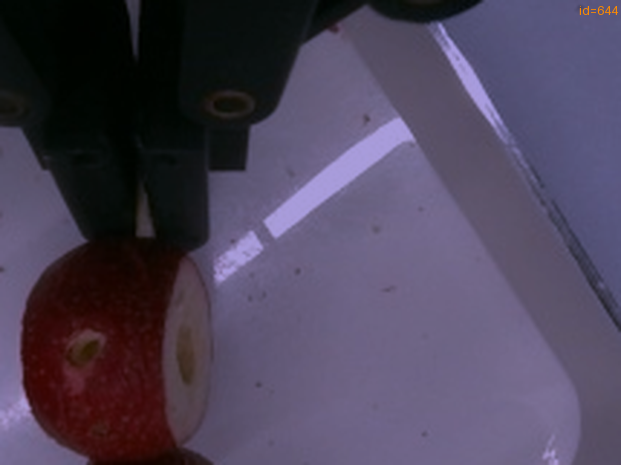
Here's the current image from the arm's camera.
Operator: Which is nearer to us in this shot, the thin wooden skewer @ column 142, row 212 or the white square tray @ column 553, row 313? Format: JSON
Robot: {"result": "thin wooden skewer"}
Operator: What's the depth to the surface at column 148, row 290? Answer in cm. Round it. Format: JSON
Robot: {"result_cm": 8}
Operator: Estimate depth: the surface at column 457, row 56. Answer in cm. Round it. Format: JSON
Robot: {"result_cm": 10}
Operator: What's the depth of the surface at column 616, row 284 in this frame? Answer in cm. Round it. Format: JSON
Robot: {"result_cm": 13}
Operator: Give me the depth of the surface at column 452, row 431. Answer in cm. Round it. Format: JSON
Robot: {"result_cm": 13}
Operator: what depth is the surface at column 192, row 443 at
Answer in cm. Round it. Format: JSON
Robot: {"result_cm": 12}
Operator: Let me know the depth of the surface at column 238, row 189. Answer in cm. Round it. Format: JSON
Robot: {"result_cm": 11}
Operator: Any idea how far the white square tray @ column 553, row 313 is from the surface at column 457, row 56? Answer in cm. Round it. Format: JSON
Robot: {"result_cm": 5}
